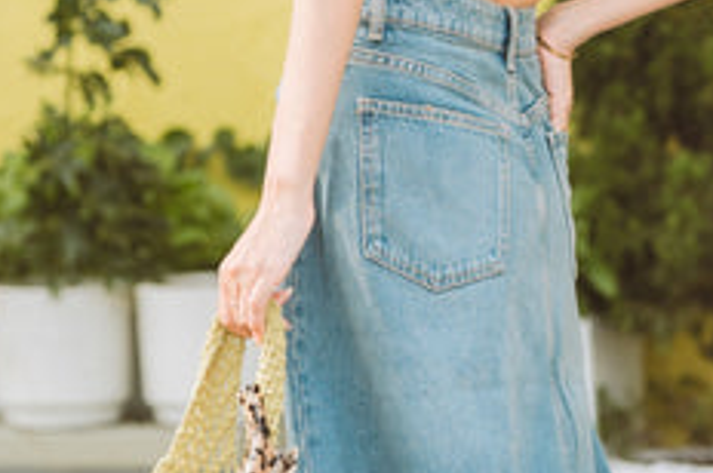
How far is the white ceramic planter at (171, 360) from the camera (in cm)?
549.2
